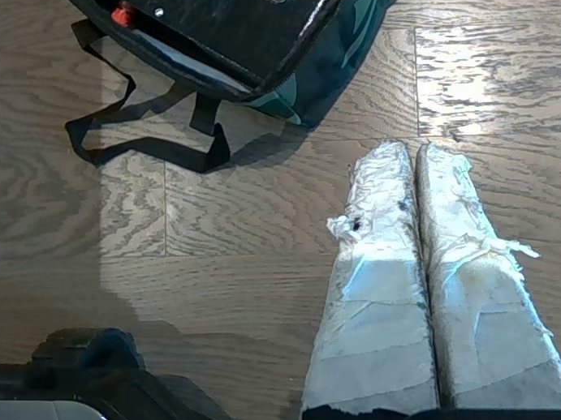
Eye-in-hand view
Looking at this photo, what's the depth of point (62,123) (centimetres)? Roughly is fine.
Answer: It's about 69 centimetres away.
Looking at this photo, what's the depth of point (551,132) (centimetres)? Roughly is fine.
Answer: It's about 55 centimetres away.
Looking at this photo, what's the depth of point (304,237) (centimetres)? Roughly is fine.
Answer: It's about 62 centimetres away.
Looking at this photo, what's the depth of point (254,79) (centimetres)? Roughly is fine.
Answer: It's about 49 centimetres away.
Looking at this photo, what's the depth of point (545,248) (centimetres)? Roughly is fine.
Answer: It's about 55 centimetres away.
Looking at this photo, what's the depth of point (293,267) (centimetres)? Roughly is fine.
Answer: It's about 62 centimetres away.
